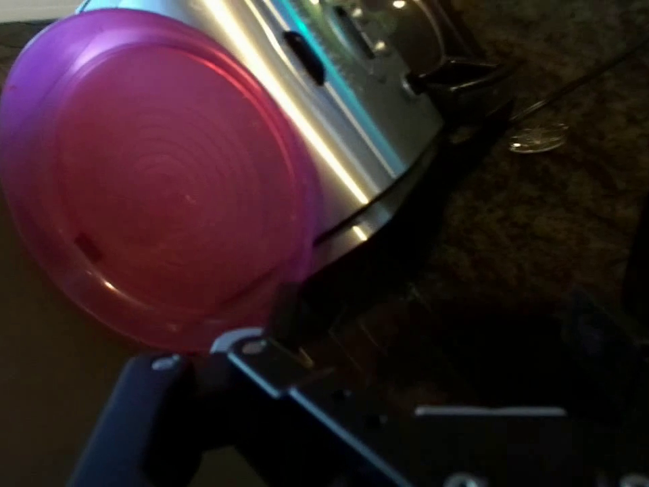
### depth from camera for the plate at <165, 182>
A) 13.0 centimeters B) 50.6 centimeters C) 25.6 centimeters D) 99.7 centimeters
C)

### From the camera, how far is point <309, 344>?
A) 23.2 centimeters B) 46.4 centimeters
B)

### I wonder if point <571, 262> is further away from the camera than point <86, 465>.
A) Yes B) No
A)

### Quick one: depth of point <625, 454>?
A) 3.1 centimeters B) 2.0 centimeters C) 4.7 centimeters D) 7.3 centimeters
D)

